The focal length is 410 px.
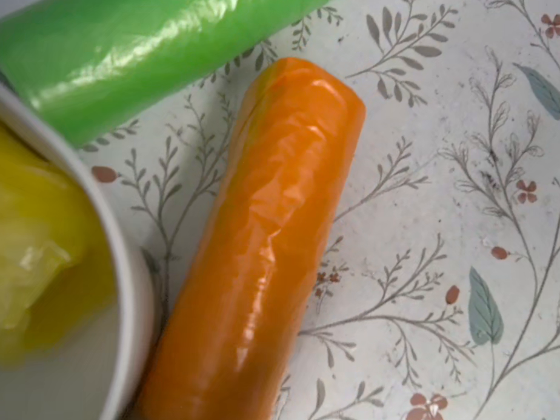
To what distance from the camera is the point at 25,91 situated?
0.442 feet

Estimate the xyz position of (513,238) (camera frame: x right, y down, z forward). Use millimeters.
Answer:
(110, 13, 182)

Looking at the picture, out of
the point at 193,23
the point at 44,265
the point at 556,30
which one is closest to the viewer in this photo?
the point at 44,265

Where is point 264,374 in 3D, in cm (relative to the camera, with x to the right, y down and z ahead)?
(-0.4, 4.8, 12.2)

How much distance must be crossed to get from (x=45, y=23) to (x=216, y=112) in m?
0.063

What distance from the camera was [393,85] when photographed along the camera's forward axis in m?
0.191

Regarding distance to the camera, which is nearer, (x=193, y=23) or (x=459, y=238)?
(x=193, y=23)

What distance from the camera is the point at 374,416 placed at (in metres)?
0.159

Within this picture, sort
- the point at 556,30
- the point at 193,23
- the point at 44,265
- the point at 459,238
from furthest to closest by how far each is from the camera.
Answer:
the point at 556,30 > the point at 459,238 > the point at 193,23 > the point at 44,265

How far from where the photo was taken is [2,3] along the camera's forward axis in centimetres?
17.8

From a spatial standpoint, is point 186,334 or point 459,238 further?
point 459,238

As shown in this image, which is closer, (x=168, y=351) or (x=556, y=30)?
(x=168, y=351)

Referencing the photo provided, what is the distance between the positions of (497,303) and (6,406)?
0.196 m

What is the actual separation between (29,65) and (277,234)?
8.9cm

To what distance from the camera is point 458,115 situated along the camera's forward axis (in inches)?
7.54

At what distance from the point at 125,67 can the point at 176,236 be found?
0.192ft

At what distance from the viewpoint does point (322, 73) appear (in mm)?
140

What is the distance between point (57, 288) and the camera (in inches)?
4.80

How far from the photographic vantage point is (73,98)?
5.50 inches

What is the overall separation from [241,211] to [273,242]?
0.53 inches

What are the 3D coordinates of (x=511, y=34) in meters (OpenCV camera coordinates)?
(0.117, -0.082, 0.205)

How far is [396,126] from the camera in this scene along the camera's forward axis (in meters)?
0.187

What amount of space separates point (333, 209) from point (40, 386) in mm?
116
